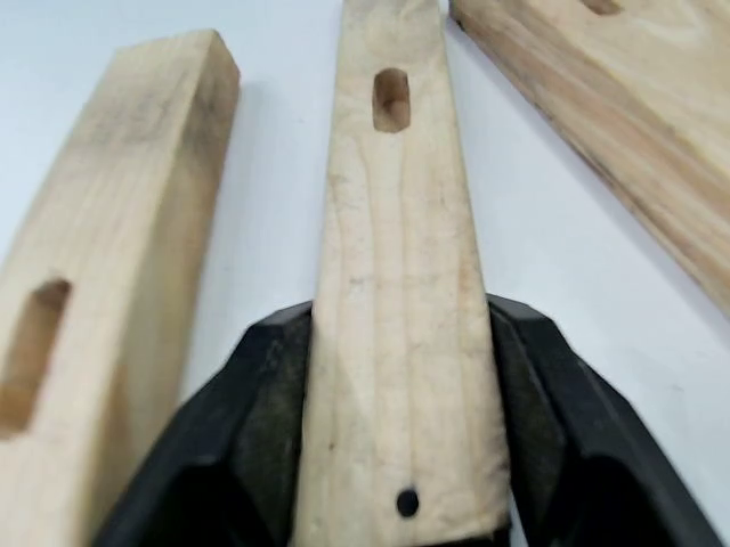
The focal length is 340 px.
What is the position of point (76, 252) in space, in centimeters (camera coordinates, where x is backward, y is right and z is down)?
(-9.1, -8.0, -1.0)

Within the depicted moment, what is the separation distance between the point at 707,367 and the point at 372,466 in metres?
0.09

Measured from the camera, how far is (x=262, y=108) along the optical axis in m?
0.15

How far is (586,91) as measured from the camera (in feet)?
0.36

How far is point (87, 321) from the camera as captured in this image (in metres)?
0.08

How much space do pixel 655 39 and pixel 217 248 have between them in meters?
0.16

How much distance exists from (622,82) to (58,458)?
165 millimetres

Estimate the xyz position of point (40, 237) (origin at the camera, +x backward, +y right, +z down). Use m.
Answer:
(-0.094, -0.093, -0.015)

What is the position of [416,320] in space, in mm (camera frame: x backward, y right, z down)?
(-79, 8, 7)

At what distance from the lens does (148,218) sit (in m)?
0.10

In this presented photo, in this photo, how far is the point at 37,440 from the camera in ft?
0.22

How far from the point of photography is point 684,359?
0.09m

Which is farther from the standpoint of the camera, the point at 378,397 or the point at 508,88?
the point at 508,88

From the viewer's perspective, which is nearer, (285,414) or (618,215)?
(285,414)

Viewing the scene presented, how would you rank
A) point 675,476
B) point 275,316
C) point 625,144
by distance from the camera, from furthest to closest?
point 625,144 > point 275,316 > point 675,476

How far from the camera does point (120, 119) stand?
0.384 ft

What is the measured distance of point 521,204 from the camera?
0.11 m

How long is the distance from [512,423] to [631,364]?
0.04 m

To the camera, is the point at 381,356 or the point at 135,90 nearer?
the point at 381,356

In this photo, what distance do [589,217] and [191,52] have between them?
0.512ft

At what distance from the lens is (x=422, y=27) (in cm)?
12.6

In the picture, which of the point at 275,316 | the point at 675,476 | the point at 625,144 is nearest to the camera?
the point at 675,476
